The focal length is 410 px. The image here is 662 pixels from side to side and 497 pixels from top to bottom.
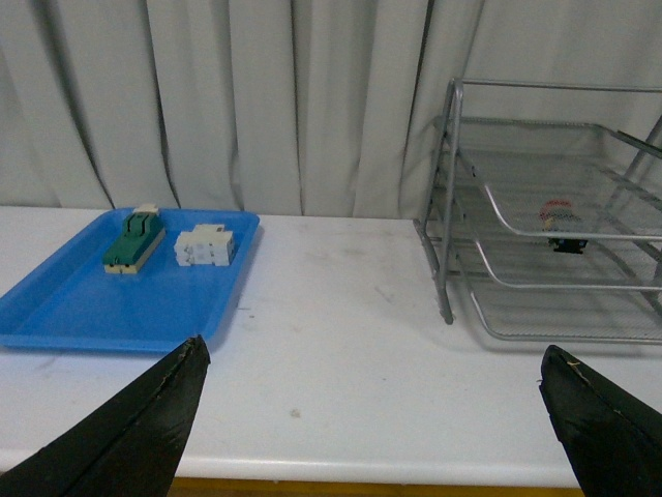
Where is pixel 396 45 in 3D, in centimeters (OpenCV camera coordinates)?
(9.1, -29.0, 56.8)

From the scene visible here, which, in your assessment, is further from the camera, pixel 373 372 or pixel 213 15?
pixel 213 15

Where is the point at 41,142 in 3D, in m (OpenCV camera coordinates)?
(-0.462, -0.179, 0.654)

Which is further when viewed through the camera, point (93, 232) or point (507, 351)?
point (93, 232)

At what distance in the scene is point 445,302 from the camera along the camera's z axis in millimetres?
524

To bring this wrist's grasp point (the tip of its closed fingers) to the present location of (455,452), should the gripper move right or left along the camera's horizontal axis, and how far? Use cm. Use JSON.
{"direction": "right", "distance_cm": 10.0}

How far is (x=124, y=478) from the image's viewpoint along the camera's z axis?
6.9cm

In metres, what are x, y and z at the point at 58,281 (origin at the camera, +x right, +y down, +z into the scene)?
(-0.365, 0.035, 0.548)

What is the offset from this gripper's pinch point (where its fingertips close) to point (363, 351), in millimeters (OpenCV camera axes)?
(28, 87, 362)

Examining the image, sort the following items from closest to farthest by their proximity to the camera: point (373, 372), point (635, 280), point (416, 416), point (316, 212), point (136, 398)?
point (136, 398), point (416, 416), point (373, 372), point (635, 280), point (316, 212)

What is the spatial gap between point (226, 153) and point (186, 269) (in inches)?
8.01

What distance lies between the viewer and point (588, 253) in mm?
642

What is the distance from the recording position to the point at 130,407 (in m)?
0.073

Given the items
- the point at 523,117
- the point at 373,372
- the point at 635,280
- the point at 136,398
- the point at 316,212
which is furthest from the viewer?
the point at 316,212

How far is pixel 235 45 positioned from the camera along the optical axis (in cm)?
57.5

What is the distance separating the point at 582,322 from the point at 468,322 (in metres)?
0.145

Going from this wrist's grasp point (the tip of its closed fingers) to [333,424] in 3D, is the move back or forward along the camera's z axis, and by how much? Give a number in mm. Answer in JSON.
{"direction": "forward", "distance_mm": 278}

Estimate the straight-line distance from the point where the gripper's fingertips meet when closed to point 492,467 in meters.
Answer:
0.321

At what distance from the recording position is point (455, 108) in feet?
1.564

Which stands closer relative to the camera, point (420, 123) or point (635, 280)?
point (635, 280)

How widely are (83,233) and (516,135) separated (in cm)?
68.1

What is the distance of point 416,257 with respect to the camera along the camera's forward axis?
0.636 metres

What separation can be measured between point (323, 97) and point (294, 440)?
46.8cm

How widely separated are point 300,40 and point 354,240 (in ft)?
1.003

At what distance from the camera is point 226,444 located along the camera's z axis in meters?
0.359

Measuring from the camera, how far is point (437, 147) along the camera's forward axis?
24.91 inches

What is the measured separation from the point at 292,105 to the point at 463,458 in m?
0.514
